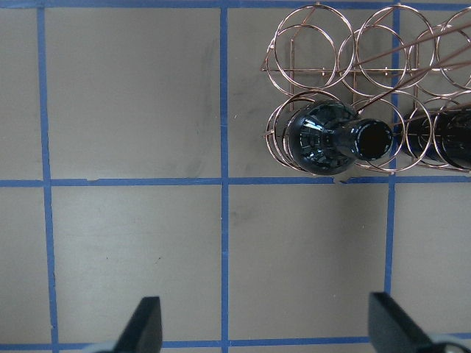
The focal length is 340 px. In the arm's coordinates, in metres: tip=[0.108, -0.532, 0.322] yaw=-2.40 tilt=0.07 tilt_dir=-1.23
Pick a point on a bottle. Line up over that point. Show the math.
Bottle: at (324, 136)
Going straight down, the gripper lands at: (240, 211)
Error right in the image ≈ 0.068 m
Error up in the image ≈ 0.087 m
Image right, in the arm's axes = (cos(yaw), sin(yaw)) = (cos(-2.40), sin(-2.40)) = (-0.737, -0.675)
Image up, in the arm's axes = (-sin(yaw), cos(yaw)) = (0.675, -0.737)
Move = error right × image right + error up × image up = 0.068 × (-0.737, -0.675) + 0.087 × (0.675, -0.737) = (0.009, -0.110) m
Goal = tip + move = (0.108, -0.532) + (0.009, -0.110) = (0.117, -0.642) m
Distance to move = √(0.009² + (-0.110)²) = 0.110 m
Lined up already (within 0.02 m)? 0.110 ≥ 0.02, so no
